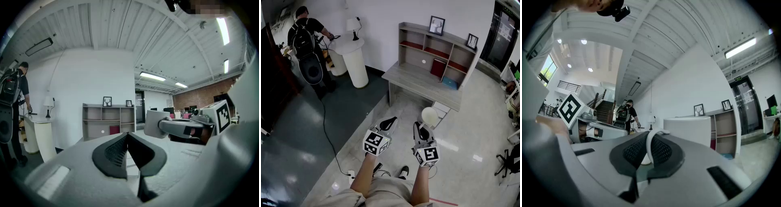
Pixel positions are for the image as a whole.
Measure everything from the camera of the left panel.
### quick q: point (156, 85) under 200 centimetres from the cam? Return a boolean.
False

### In this picture, how far from the camera is point (109, 117)? Answer in a sentence.
From the look of it, point (109, 117) is 105 centimetres from the camera.

### Report the depth value at point (146, 68). Tell me briefly.
Point (146, 68) lies at roughly 225 centimetres from the camera.

### What's the range from the camera to point (177, 102)? Answer in a sentence.
Seen from the camera, point (177, 102) lies at a depth of 413 centimetres.

